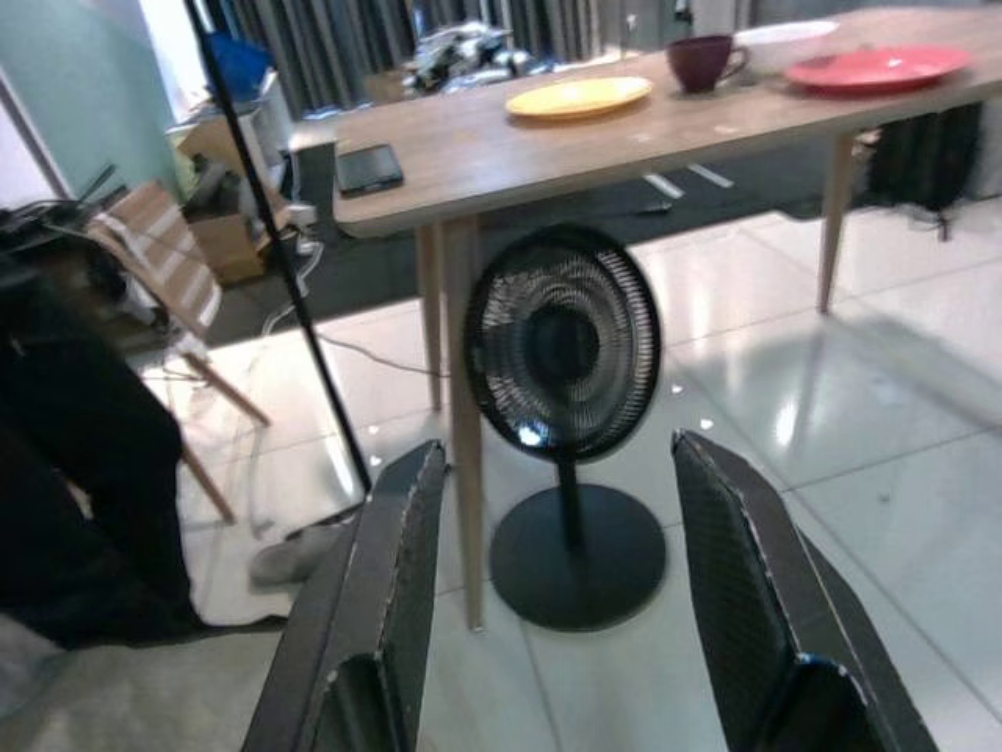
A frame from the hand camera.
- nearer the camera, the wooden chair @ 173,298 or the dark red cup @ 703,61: dark red cup
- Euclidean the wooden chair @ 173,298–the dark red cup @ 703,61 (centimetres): 92.6
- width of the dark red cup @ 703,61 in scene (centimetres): 6.3
